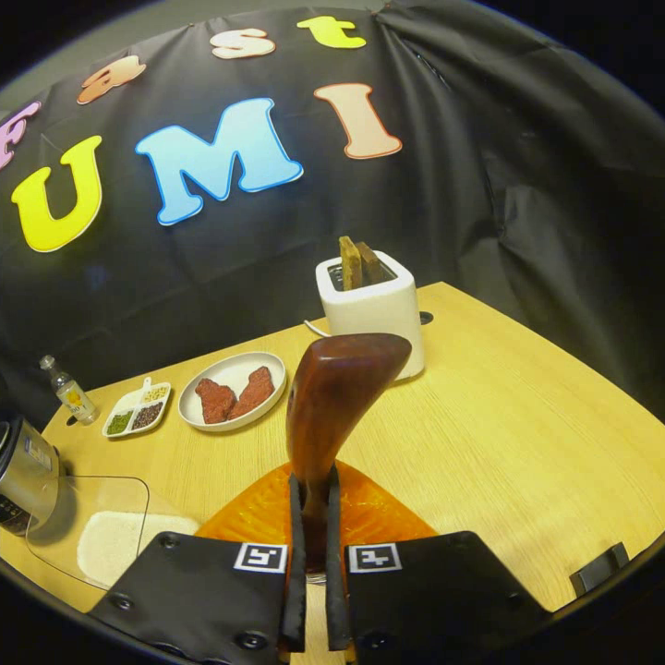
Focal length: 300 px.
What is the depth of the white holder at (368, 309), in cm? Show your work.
Actual size: about 10.8 cm
Opposite edges: (328, 324), (419, 310)
Size in the image = sqrt((419 - 328)^2 + (324 - 310)^2) = 92 px
Depth = focal length * actual size / size in the image = 300 * 10.8 / 92 = 35.2 cm
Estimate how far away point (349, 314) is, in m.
0.333
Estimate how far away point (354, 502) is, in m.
0.095
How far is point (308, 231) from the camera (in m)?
0.643
